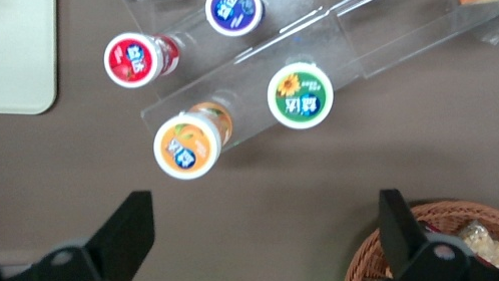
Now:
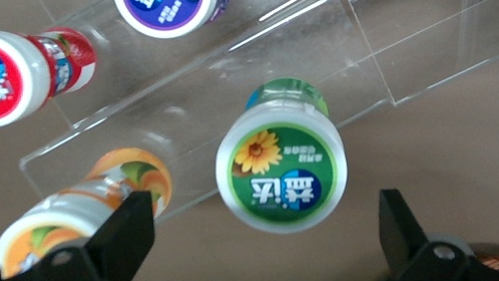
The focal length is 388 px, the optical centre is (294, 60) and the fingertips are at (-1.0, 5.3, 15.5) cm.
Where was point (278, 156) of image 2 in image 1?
[298, 87]
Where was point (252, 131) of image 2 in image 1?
[285, 76]
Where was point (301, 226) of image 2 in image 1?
[310, 123]
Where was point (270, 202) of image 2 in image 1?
[294, 111]
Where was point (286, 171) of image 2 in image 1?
[302, 94]
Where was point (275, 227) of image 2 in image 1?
[297, 124]
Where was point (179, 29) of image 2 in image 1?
[242, 31]
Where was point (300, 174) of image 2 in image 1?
[309, 96]
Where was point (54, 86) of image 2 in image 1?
[163, 67]
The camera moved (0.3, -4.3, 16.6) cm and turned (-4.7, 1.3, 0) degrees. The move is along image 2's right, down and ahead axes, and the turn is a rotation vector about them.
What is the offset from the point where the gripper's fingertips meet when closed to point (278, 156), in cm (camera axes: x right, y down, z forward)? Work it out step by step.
Match in image 1: (298, 87)
Lens distortion: small
Corrected for the turn = (298, 87) rotated by (4.7, -1.3, 0) degrees = (289, 55)
Parallax in y = 55 - 156 = -101 px
Pixels from centre = 55 - 60 = -5 px
Depth = (focal length × move down - pixels from centre × move ahead) / parallax = (388 × (-4.3) - (-5) × 16.6) / (-101) = (-1668.4 - (-83)) / (-101) = -1585.4 / (-101) = 15.7 cm
Right of the camera = (x - centre x) × depth / focal length = (278 - 294) × 15.7 / 388 = -0.6 cm
Down from the camera = (y - centre y) × depth / focal length = (156 - 60) × 15.7 / 388 = 3.9 cm
From the fingertips = (right, down, depth) - fingertips = (-0.6, 3.9, 15.7) - (-1.0, 5.3, 15.5) = (0.4, -1.4, 0.2) cm
Would the fingertips close on that exact spot? maybe
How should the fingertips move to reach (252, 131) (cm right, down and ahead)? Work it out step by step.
Match in image 1: (285, 76)
Lens distortion: small
Corrected for the turn = (285, 76) rotated by (4.7, -1.3, 0) degrees = (276, 44)
Parallax in y = 44 - 131 = -87 px
Pixels from centre = 44 - 60 = -16 px
Depth = (focal length × move down - pixels from centre × move ahead) / parallax = (388 × (-4.3) - (-16) × 16.6) / (-87) = (-1668.4 - (-265.6)) / (-87) = -1402.8 / (-87) = 16.1 cm
Right of the camera = (x - centre x) × depth / focal length = (252 - 294) × 16.1 / 388 = -1.7 cm
Down from the camera = (y - centre y) × depth / focal length = (131 - 60) × 16.1 / 388 = 2.9 cm
From the fingertips = (right, down, depth) - fingertips = (-1.7, 2.9, 16.1) - (-1.0, 5.3, 15.5) = (-0.7, -2.4, 0.6) cm
Would the fingertips close on that exact spot? no
